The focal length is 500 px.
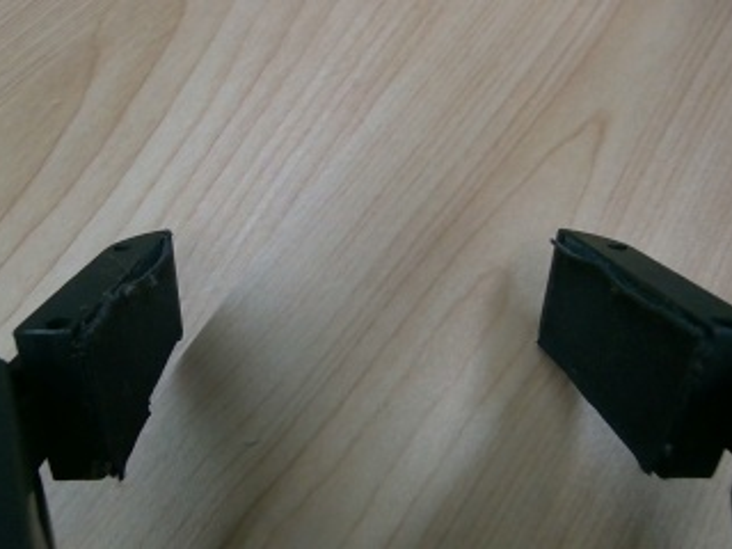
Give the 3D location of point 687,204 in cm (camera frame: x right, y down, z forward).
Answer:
(7.3, -1.6, 11.8)

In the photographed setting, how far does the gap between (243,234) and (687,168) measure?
0.105 meters

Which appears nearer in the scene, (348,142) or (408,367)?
(408,367)

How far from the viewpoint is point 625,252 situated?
0.084m

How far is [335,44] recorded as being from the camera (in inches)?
5.36

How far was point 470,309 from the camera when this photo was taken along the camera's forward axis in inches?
4.26

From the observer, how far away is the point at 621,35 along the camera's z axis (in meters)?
0.137

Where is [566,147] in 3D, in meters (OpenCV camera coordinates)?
(0.048, -0.031, 0.124)

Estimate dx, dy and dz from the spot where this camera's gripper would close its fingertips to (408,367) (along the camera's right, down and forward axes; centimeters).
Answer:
(0.8, 1.7, -0.8)

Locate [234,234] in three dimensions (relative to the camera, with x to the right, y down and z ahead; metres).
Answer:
(-0.031, -0.009, 0.115)

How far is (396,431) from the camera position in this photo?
99 mm

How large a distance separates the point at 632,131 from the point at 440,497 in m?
0.097

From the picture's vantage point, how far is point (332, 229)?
11.5 centimetres

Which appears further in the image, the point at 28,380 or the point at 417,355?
the point at 417,355

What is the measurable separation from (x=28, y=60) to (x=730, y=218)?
7.30 inches

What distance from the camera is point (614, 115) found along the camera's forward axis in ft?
0.419

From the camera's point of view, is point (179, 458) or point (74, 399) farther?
point (179, 458)

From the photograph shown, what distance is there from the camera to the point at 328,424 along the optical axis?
0.325ft

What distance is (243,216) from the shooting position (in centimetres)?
11.6

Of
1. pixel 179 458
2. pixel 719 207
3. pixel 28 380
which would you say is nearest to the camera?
pixel 28 380

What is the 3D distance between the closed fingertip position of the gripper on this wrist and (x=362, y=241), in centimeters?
1.0

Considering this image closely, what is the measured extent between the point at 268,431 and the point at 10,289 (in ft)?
0.230

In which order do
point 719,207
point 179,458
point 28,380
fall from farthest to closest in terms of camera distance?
point 719,207
point 179,458
point 28,380

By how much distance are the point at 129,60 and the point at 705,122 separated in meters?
0.151

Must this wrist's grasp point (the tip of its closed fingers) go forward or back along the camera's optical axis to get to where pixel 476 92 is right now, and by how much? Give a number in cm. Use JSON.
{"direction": "forward", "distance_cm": 1.8}

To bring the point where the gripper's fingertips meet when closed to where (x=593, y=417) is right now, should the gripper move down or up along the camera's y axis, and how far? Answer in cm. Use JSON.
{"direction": "down", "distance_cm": 2.6}

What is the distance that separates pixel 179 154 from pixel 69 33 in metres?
0.058
